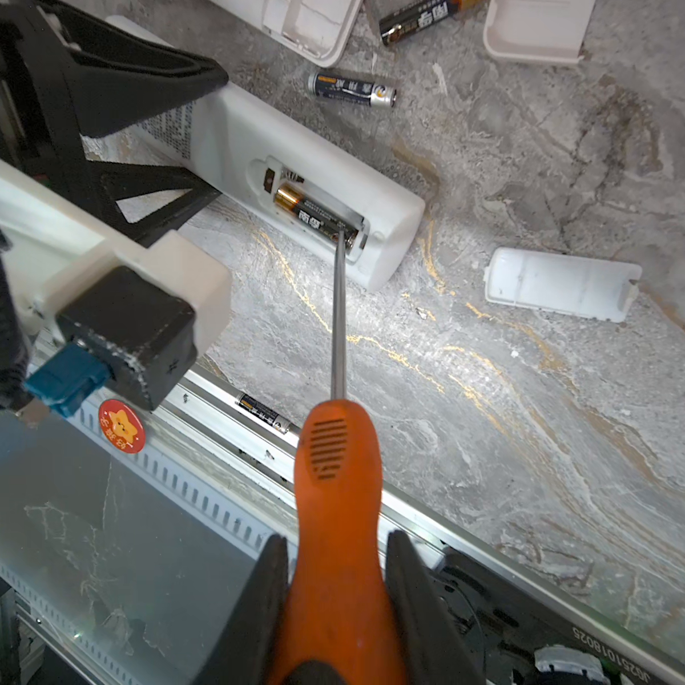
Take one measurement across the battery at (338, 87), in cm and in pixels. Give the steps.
Actual size ≈ 4.3 cm
Edge pixels: (308, 81), (395, 99)
Apparent size = √((395 - 308)² + (99 - 81)²) = 89 px
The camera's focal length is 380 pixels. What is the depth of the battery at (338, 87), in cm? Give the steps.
Depth = focal length · actual size / apparent size = 380 · 4.3 / 89 = 18.4 cm
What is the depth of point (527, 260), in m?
0.177
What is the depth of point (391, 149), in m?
0.187
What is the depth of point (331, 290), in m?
0.222
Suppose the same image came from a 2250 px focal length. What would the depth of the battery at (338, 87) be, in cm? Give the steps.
Depth = focal length · actual size / apparent size = 2250 · 4.3 / 89 = 108.7 cm
